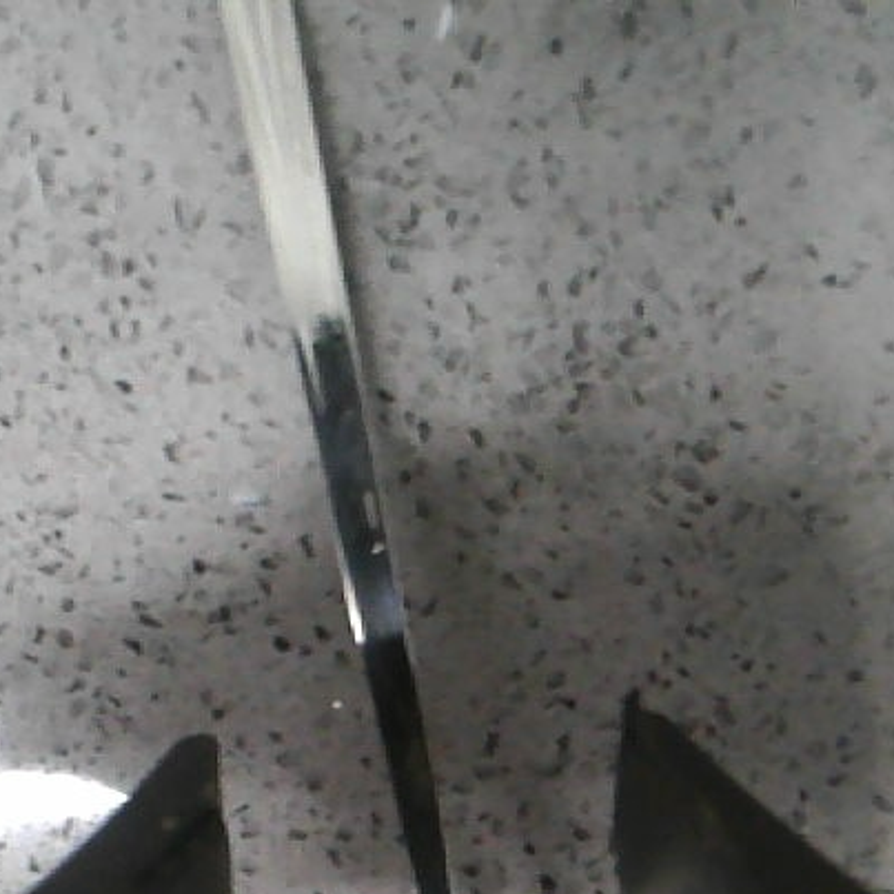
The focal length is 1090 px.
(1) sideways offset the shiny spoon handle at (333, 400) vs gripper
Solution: 12 mm left
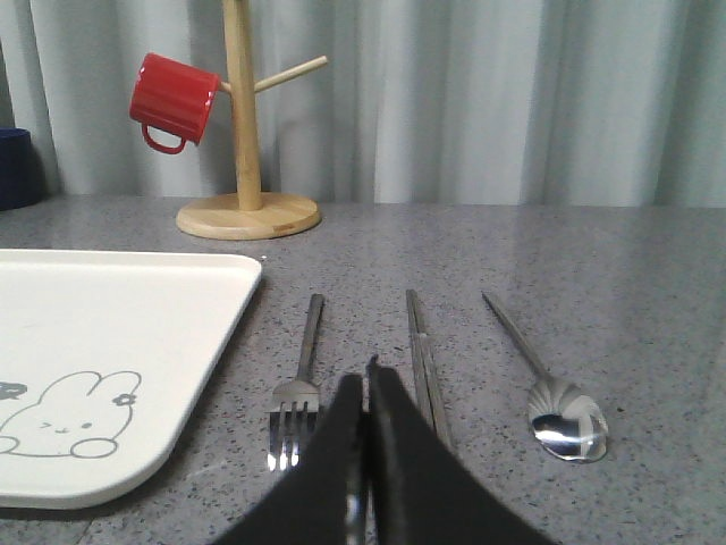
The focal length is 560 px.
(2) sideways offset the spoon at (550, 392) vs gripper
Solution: 97 mm right
